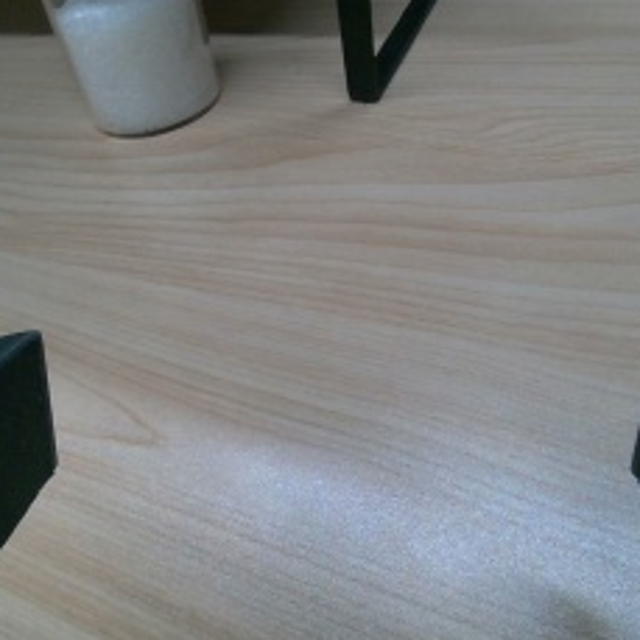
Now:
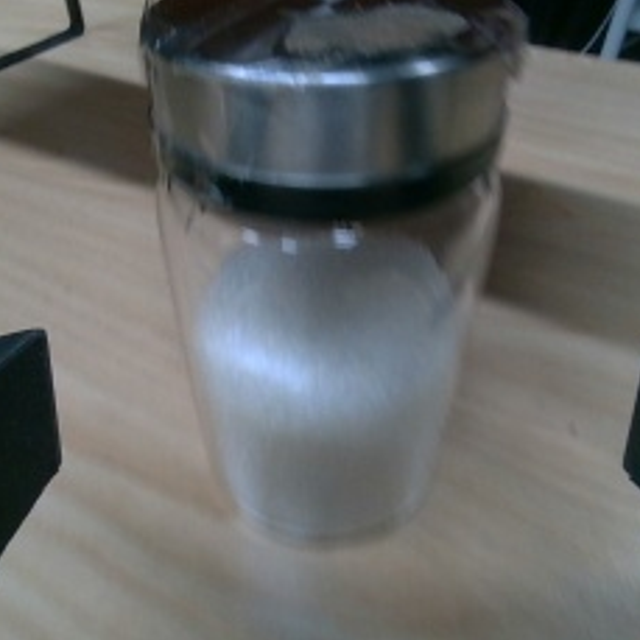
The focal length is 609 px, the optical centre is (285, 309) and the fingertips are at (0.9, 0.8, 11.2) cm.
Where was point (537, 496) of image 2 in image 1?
[273, 97]
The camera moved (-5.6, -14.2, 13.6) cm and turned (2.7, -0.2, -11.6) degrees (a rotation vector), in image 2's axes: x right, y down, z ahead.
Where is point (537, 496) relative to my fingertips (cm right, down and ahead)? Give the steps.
Same point in image 1: (273, 97)
Lens distortion: small
Without the rotation = (273, 97) rotated by (-2.7, 0.2, 11.6) degrees = (315, 131)
Parallax in y = 131 - 496 = -365 px
Pixels from centre = 131 - 309 = -178 px
Depth = (focal length × move down - pixels from centre × move ahead) / parallax = (609 × (-14.2) - (-178) × 13.6) / (-365) = (-8647.8 - (-2420.8)) / (-365) = -6227 / (-365) = 17.1 cm
Right of the camera = (x - centre x) × depth / focal length = (537 - 285) × 17.1 / 609 = 7.1 cm
Down from the camera = (y - centre y) × depth / focal length = (496 - 309) × 17.1 / 609 = 5.3 cm
From the fingertips = (right, down, depth) - fingertips = (7.1, 5.3, 17.1) - (0.9, 0.8, 11.2) = (6.2, 4.5, 5.9) cm
Would closing now pinch that exact spot? no
